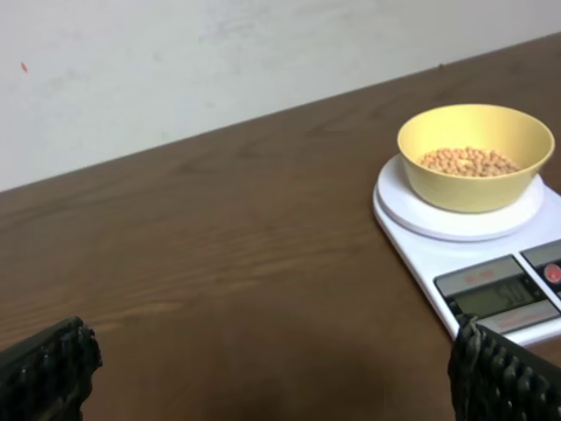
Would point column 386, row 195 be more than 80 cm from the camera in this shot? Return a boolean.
False
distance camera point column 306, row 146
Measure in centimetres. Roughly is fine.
53 cm.
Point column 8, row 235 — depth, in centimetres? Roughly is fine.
50 cm.
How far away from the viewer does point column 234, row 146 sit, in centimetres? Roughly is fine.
57 cm.
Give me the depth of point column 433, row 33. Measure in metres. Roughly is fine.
0.62 m.
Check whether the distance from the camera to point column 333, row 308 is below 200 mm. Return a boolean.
False
